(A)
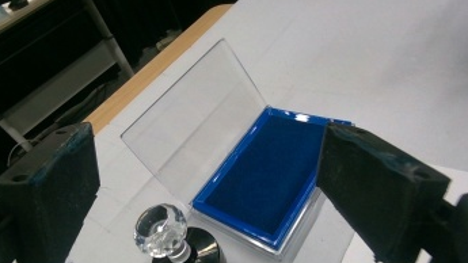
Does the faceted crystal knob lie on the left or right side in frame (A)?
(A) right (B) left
(B) left

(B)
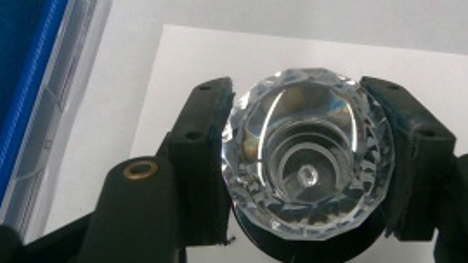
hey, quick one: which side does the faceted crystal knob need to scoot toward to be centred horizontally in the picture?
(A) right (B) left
(B) left

